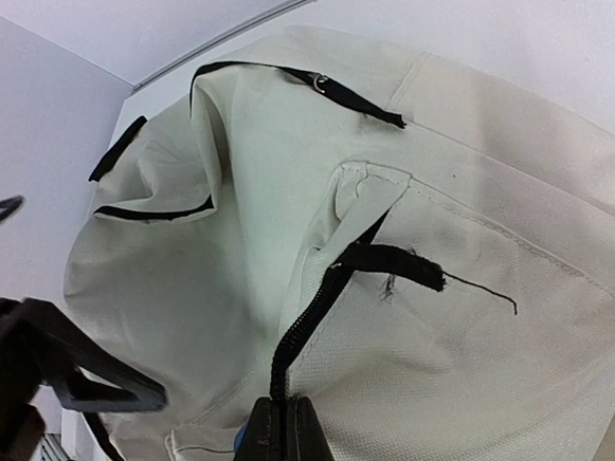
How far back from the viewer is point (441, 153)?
0.219m

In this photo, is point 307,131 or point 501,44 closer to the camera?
point 307,131

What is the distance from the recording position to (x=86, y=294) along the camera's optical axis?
0.232m

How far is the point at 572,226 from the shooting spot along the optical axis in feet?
0.568

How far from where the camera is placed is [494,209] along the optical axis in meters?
0.196

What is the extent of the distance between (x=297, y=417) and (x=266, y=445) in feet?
0.040

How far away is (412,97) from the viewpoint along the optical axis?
0.252 meters

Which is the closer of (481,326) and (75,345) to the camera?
(75,345)

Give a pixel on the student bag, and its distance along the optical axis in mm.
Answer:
[225,247], 252 mm

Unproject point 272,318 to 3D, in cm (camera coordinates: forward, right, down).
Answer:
(22.1, -2.1, 5.5)

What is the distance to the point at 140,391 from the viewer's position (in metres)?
0.136

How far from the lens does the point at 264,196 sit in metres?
0.212

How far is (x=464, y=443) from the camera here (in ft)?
0.472

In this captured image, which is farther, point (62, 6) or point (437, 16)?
point (62, 6)

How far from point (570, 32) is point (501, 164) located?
0.137 meters

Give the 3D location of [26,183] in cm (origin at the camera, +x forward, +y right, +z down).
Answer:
(51.2, -49.8, -8.3)

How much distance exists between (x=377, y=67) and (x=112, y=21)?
19.19 inches

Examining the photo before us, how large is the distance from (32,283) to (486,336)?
68.2 cm
